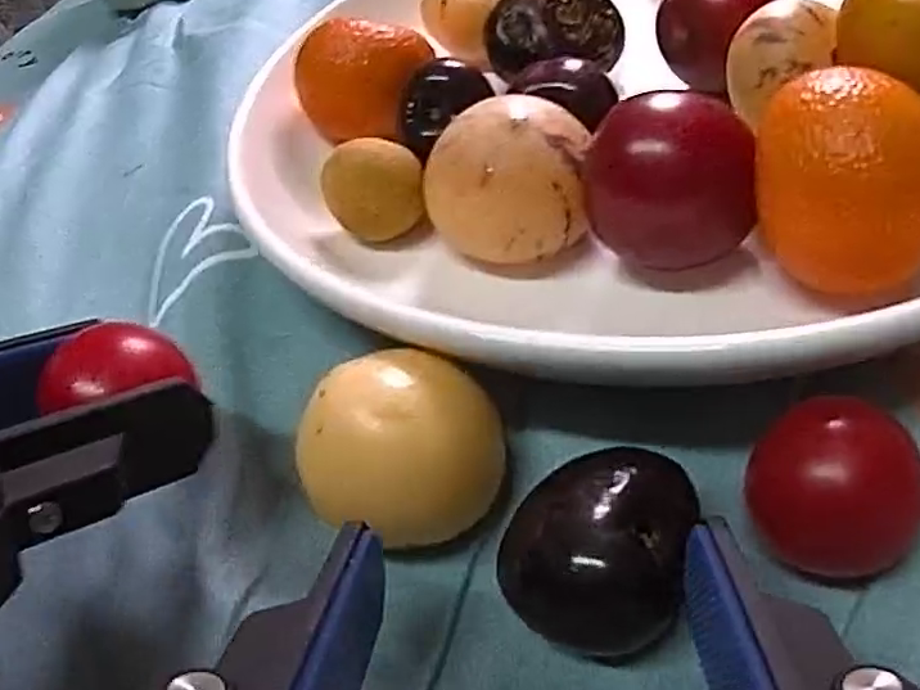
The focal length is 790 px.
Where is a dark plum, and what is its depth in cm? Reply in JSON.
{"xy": [600, 549], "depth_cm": 11.7}
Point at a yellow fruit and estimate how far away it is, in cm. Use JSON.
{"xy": [404, 449], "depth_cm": 13.0}
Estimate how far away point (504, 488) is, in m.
0.151
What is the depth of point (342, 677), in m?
0.093
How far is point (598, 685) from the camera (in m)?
0.123
